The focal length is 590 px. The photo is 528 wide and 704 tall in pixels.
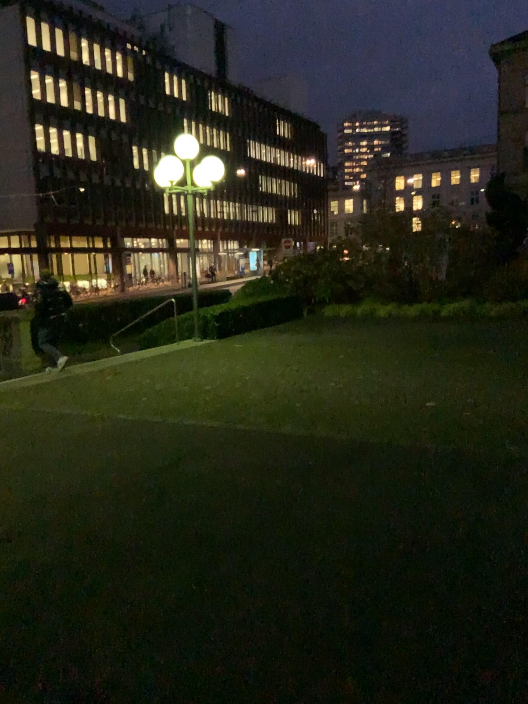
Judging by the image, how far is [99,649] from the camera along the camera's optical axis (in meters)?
2.47

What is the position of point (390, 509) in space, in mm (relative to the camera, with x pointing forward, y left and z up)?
(3688, -802, -1034)

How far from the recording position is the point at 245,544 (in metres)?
3.31

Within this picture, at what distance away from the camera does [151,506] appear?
12.8ft

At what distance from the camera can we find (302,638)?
8.15 feet

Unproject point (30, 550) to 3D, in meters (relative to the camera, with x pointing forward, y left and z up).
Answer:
(3.39, 1.34, -1.19)

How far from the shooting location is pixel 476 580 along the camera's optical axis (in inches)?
112

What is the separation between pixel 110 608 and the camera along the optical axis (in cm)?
277

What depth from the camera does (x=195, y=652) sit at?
2.43 m

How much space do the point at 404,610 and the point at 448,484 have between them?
1527 mm

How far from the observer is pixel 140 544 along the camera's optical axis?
3.37 meters

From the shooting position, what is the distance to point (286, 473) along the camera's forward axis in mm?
4398

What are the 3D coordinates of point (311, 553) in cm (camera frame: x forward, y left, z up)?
(319, -26, -113)

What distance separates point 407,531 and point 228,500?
120cm
